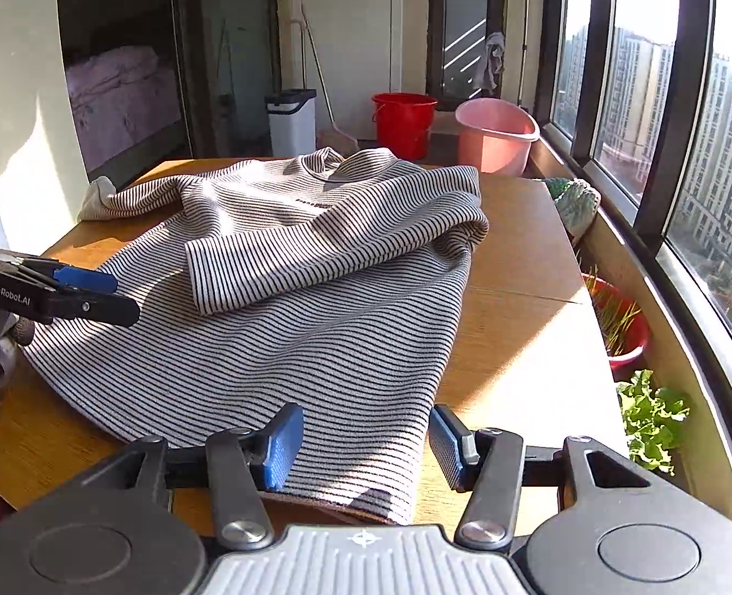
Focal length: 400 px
[request] Please compute the straight-line distance between the surface at x=364, y=451 and the surface at x=649, y=135. (Unit: inches) Answer in a sentence.
[reply] Taking depth into account, the surface at x=364, y=451 and the surface at x=649, y=135 are 55.0 inches apart.
[request] How much distance separates the camera from the surface at x=30, y=224? (Unit: inches) Answer in a sentence.
[reply] Judging by eye, the surface at x=30, y=224 is 25.0 inches from the camera.
[request] Tell me how far into the scene the surface at x=320, y=61 sits, measured from the camera. (Unit: inches) Answer in a sentence.
[reply] From where the picture was taken, the surface at x=320, y=61 is about 79.3 inches away.
[request] What's the z-distance of the surface at x=535, y=38 from the camera? (Unit: inches) Answer in a sentence.
[reply] Seen from the camera, the surface at x=535, y=38 lies at a depth of 70.9 inches.
[request] Checking: how far is the surface at x=553, y=301 from my camera right now? (Unit: inches) Answer in a sentence.
[reply] The z-distance from the camera to the surface at x=553, y=301 is 12.0 inches.
